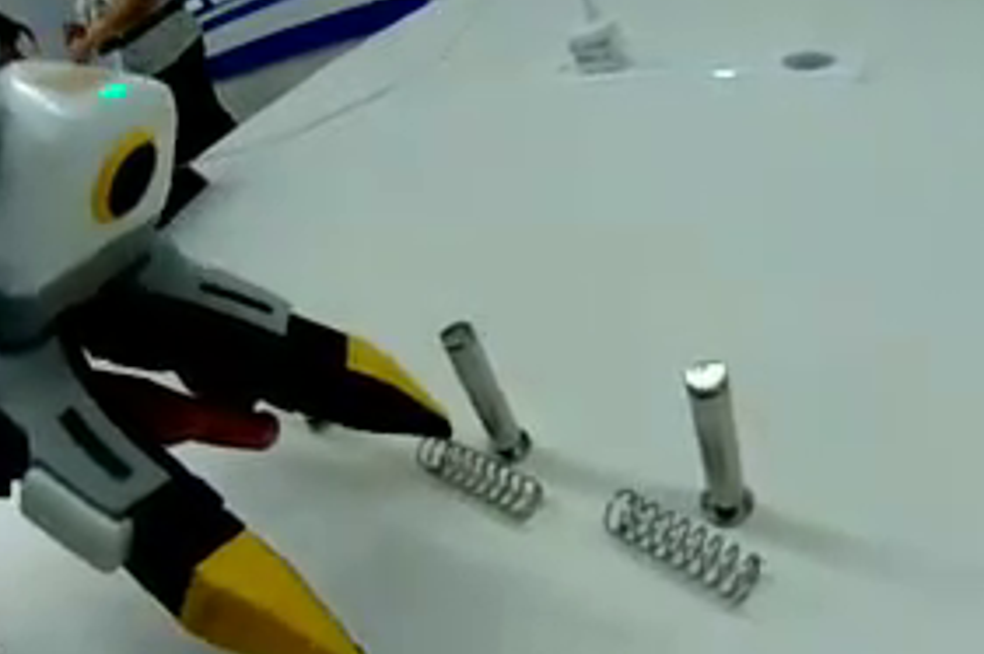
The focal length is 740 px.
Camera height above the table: 7.5in
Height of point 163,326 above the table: 4.2in
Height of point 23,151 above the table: 7.1in
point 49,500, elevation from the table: 4.4in
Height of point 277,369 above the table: 2.8in
